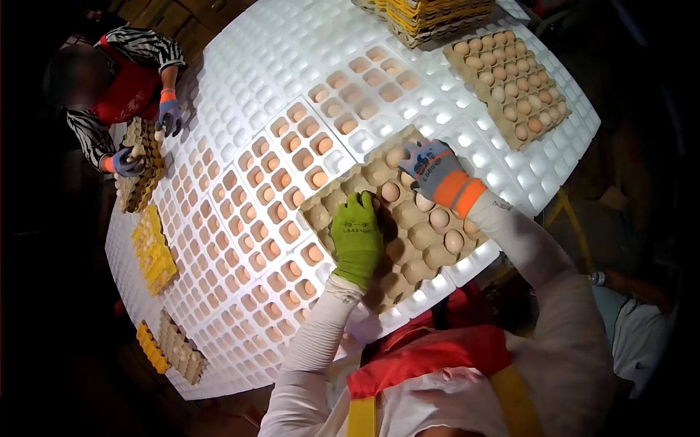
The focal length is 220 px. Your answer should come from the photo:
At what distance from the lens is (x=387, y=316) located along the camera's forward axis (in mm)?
515

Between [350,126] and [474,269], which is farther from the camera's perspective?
[350,126]

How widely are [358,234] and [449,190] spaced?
15.3 centimetres

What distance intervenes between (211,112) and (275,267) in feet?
1.741

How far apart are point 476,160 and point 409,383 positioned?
0.491 meters

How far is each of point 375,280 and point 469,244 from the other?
201mm

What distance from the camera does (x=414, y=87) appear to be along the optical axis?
46.8cm

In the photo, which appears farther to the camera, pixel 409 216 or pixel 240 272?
pixel 240 272

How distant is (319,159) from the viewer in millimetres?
491

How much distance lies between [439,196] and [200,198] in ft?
2.109

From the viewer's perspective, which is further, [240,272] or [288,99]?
[240,272]

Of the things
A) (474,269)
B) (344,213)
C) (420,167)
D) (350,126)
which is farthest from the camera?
(350,126)

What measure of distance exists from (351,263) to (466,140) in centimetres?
40.2

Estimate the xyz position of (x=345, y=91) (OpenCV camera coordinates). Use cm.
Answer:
(-1.4, -28.8, 48.0)

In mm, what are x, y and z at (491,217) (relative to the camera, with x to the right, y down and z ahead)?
(198, 8, 270)

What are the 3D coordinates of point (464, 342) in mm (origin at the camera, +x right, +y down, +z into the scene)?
(155, 178, 239)

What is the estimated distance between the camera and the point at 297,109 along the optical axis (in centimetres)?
54.0

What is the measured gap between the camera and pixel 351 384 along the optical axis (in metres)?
0.234

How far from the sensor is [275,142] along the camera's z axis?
513mm

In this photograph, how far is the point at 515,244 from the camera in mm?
260

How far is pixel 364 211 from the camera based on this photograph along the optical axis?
0.349 m

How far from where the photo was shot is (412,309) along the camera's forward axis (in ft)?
1.522

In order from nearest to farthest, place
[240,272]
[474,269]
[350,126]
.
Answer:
1. [474,269]
2. [350,126]
3. [240,272]
